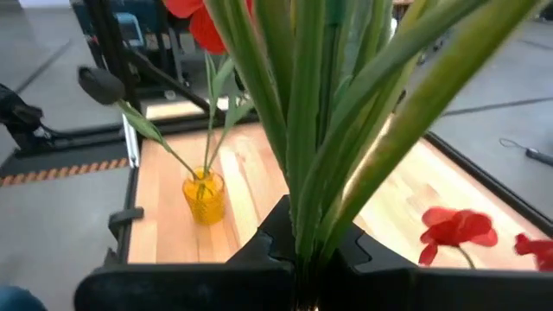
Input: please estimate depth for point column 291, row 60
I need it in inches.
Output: 2.7 inches
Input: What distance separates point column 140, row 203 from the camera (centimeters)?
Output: 55.8 centimeters
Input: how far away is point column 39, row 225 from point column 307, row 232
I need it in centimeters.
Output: 203.8 centimeters
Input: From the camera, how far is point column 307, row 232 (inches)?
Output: 3.0 inches
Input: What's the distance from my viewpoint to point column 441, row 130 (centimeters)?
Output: 236.0 centimeters
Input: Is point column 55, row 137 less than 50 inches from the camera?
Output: Yes
